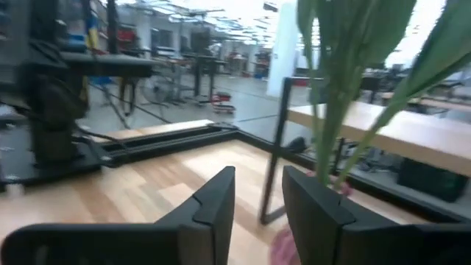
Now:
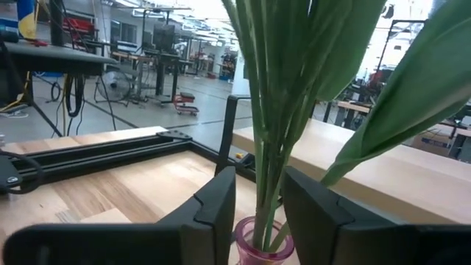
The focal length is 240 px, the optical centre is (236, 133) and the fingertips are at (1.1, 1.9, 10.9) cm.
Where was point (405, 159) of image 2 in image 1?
[455, 130]
